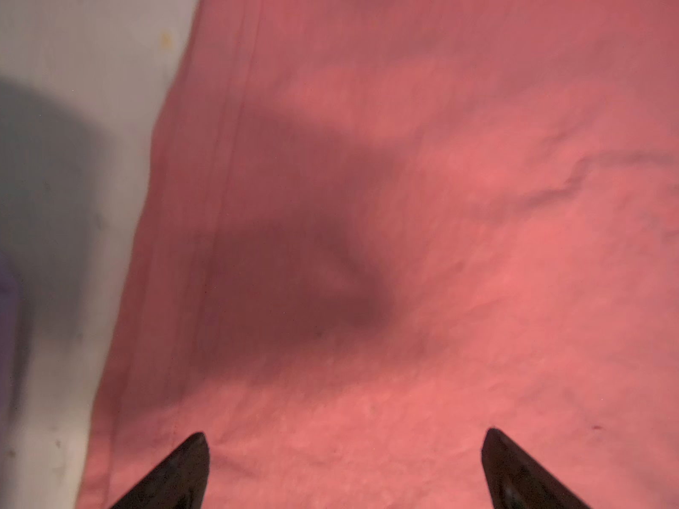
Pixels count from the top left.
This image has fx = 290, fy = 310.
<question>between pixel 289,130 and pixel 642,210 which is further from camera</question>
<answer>pixel 642,210</answer>
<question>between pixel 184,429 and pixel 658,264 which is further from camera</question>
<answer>pixel 658,264</answer>
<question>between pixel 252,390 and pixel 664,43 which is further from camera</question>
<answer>pixel 664,43</answer>
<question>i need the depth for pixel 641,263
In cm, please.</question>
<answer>17.1</answer>
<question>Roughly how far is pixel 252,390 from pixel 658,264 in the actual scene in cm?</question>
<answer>25.0</answer>
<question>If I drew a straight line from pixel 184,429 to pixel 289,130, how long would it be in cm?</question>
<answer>12.7</answer>
